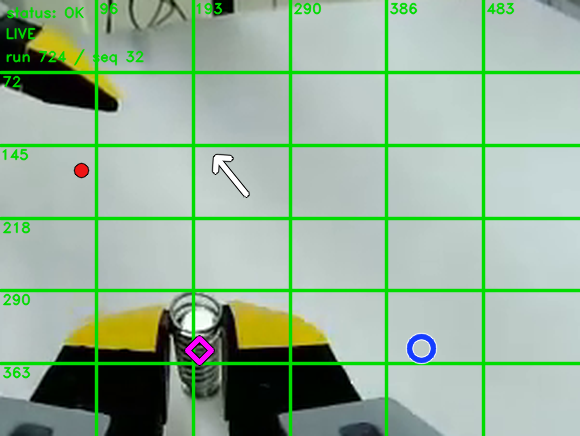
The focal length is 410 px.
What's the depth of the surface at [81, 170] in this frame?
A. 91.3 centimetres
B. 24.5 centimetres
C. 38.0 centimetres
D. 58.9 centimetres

B

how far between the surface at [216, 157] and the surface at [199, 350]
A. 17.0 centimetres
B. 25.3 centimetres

A

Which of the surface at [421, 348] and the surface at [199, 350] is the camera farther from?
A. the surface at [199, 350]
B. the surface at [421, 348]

B

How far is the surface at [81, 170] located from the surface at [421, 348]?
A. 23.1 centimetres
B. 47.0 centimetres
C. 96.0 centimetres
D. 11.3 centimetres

A

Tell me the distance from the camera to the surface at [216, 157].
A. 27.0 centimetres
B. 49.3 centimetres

A

